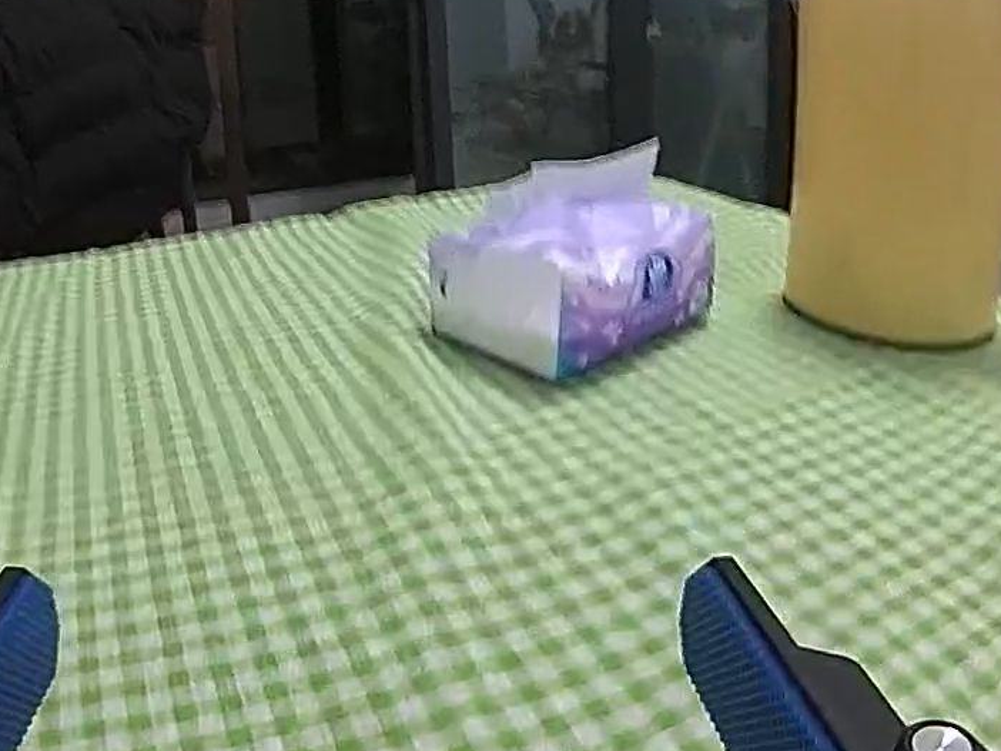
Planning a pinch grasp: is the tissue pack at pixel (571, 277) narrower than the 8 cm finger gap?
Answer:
Nope
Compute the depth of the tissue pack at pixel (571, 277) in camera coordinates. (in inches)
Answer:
About 15.4 in
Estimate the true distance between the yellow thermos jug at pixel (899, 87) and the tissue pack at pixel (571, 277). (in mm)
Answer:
About 209 mm
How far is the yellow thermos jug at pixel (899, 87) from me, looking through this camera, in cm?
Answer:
About 38.2 cm
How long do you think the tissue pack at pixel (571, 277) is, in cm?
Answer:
About 15.7 cm
